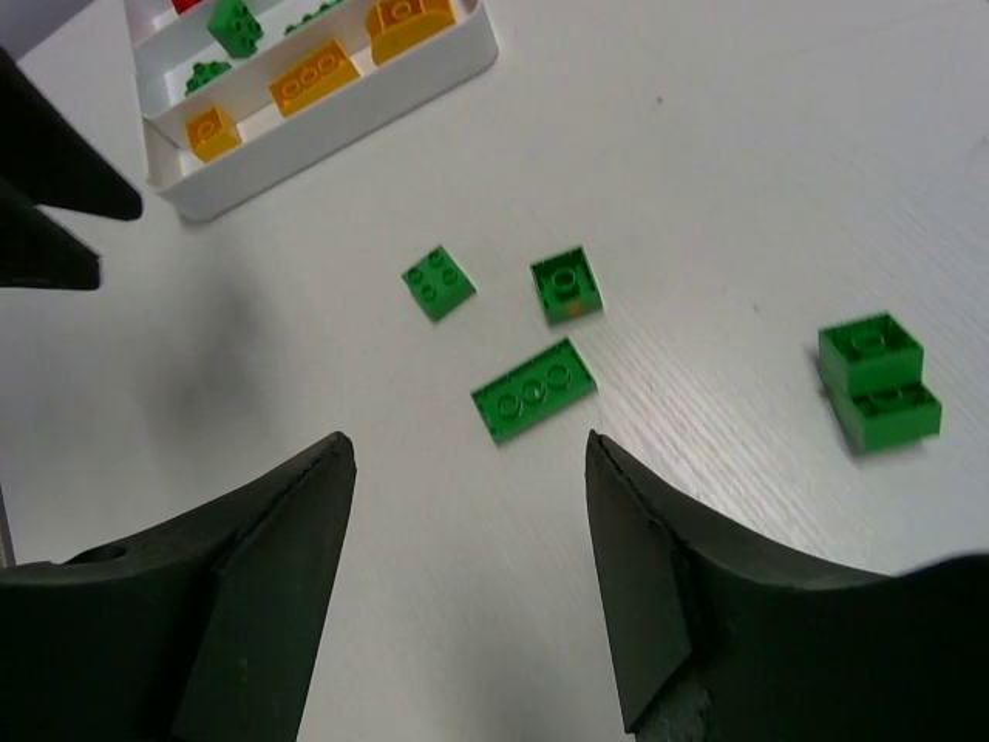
Query: From the camera's view, which way, right or left, would the gripper need to slide to meet the small green brick seen at (867, 356)?
Result: right
Query: As the camera sees it, on which side, left or right, is the green lego seen at (441, 286) free to be touched without a sideways swipe also catching the small green brick seen at (867, 356)?
Result: left
